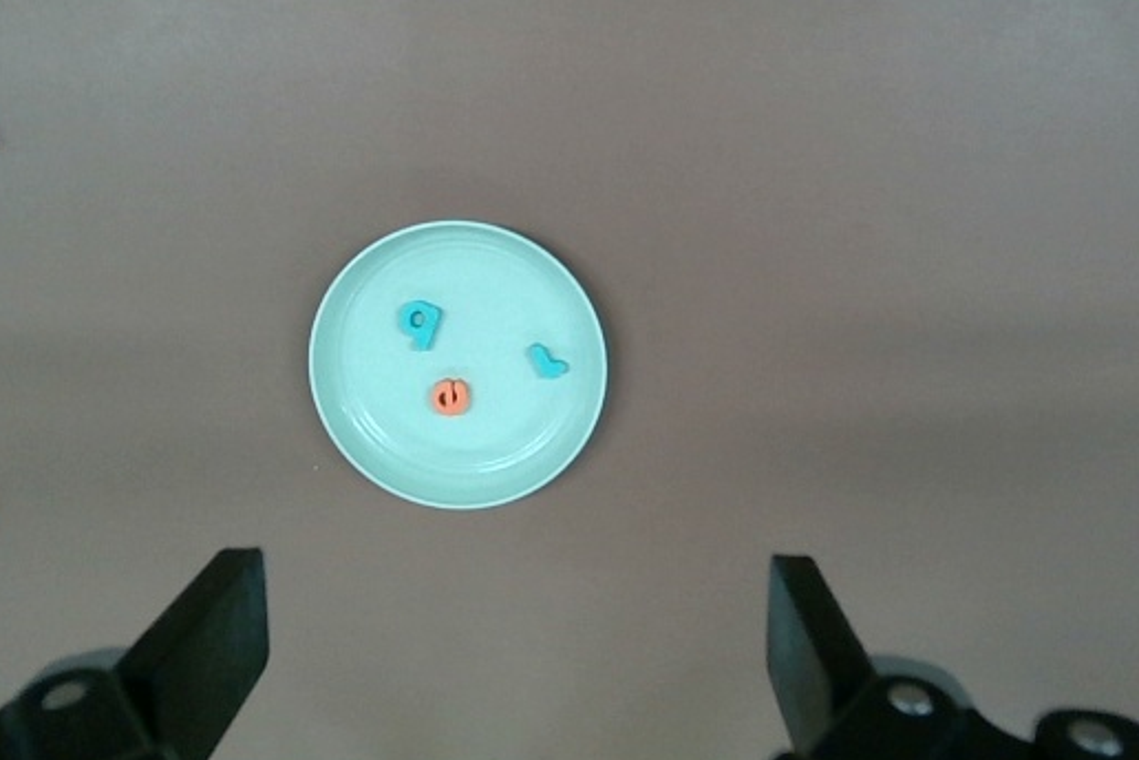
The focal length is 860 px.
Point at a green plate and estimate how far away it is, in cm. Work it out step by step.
Location: (499, 451)
Opposite edges: (310, 365), (608, 365)
Size in the image = 608 - 310 = 298 px
Physical size ~ 20.0 cm
Distance = focal length * physical size / size in the image = 860 * 20.0 / 298 = 57.7 cm
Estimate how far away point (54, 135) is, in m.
0.575
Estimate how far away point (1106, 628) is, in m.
0.613
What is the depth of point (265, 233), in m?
0.583
